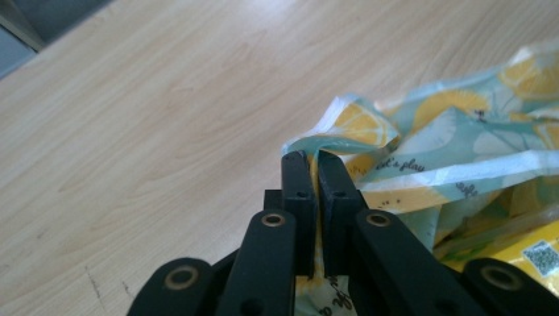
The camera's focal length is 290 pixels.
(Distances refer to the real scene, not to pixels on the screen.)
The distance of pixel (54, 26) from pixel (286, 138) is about one hundred fifty-one centimetres.
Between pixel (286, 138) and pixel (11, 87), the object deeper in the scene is pixel (11, 87).
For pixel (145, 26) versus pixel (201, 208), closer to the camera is pixel (201, 208).
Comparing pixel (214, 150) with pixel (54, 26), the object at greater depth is pixel (54, 26).
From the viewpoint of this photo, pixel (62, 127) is twenty-nine centimetres away.
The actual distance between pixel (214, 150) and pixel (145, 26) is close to nineteen centimetres.
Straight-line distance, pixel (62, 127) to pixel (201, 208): eighteen centimetres.
